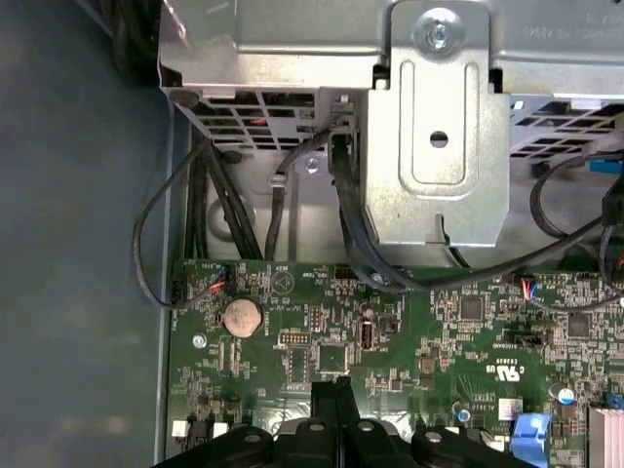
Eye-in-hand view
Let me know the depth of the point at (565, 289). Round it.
about 21cm

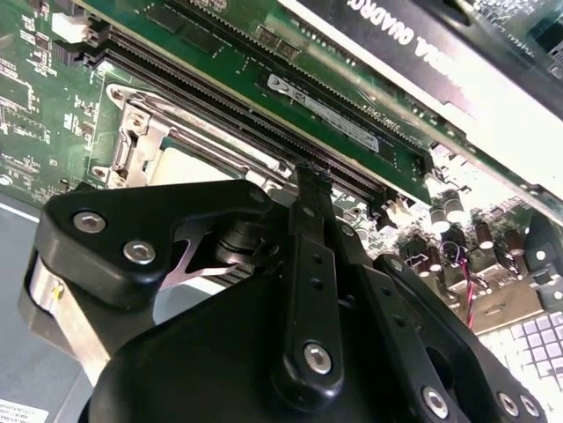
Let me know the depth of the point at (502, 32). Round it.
about 11cm

